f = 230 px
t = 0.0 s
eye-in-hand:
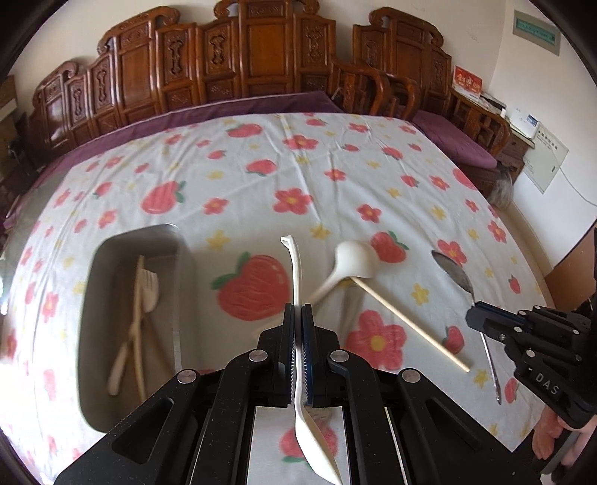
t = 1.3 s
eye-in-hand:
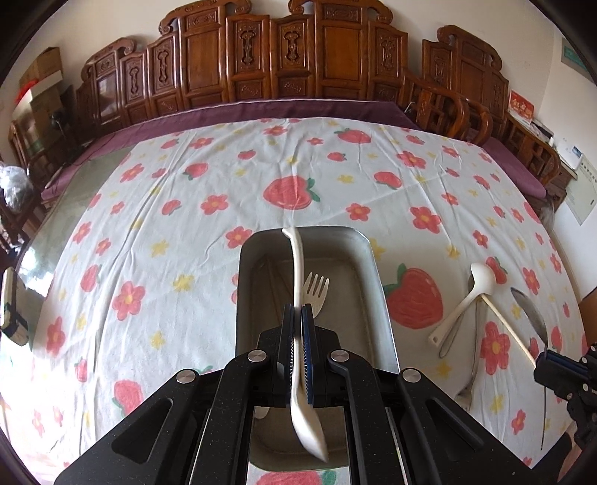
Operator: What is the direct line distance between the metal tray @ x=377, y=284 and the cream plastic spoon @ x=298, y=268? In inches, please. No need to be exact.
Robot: 3 in.
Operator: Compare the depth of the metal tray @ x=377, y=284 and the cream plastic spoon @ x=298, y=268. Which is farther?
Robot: The metal tray.
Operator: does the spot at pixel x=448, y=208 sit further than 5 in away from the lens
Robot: Yes.
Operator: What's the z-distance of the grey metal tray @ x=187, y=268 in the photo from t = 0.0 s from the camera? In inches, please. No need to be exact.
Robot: 8 in.
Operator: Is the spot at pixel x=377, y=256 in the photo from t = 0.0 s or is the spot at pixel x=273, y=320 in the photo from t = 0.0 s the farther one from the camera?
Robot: The spot at pixel x=377, y=256 in the photo from t = 0.0 s.
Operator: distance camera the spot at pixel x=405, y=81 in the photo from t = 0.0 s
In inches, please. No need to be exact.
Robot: 22 in.
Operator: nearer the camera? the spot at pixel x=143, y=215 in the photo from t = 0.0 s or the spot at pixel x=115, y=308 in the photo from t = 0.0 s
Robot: The spot at pixel x=115, y=308 in the photo from t = 0.0 s.
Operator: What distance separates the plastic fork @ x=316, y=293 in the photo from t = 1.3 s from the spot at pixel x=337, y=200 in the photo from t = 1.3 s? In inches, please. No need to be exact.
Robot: 6 in.
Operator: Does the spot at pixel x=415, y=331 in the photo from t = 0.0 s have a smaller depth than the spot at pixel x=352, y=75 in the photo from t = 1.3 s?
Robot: Yes.
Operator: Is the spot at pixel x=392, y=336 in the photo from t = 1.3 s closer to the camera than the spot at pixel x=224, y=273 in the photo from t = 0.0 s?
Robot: Yes.
